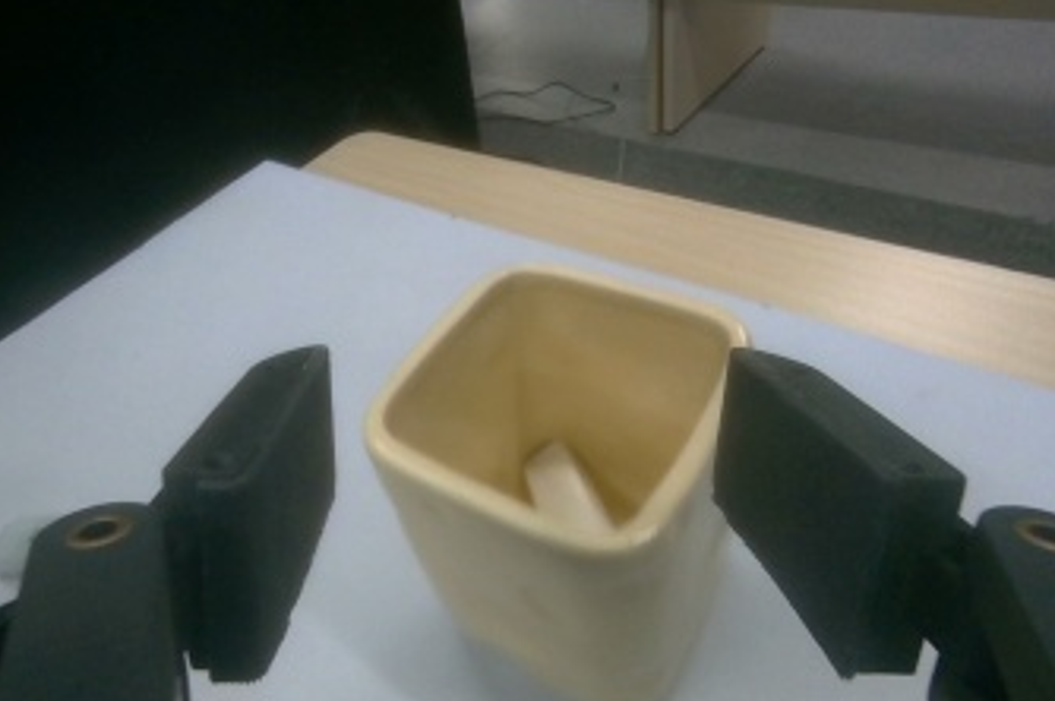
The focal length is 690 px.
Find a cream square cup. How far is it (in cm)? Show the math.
Position in the image: (573, 358)
Endpoints: (503, 650), (596, 280)
Span in pixels = sqrt((596 - 503)^2 + (650 - 280)^2) = 382 px
Real span ≈ 12.0 cm
Depth = focal length * real span / span in pixels = 690 * 12.0 / 382 = 21.7 cm
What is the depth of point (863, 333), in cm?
31.3
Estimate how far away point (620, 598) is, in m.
0.155
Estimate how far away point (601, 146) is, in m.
1.756
